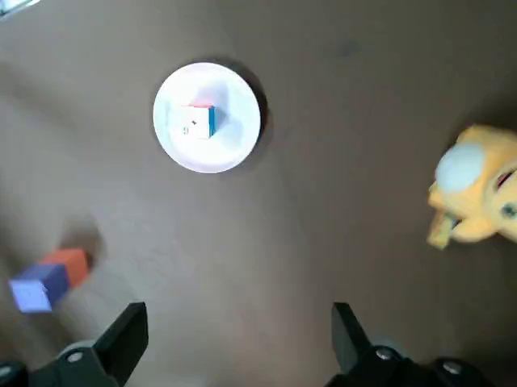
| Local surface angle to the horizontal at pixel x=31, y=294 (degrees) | 6 |
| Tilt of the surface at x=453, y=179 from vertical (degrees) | 14 |
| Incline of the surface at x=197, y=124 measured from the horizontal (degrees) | 5 |
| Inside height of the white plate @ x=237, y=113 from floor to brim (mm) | 11 |
